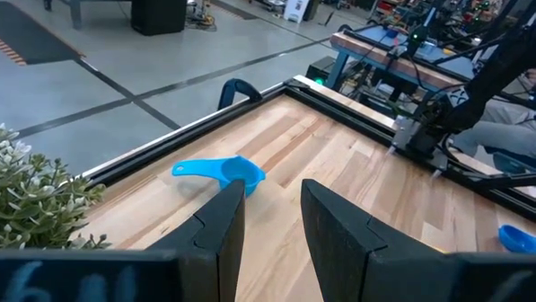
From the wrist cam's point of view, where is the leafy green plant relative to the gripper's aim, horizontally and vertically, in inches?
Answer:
4.8 left, 0.8 down
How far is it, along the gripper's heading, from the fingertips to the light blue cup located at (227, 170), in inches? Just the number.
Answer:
12.4
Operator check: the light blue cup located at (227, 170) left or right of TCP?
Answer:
left
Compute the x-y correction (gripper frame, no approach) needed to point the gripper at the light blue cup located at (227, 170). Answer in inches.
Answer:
1.8 left, 5.5 down
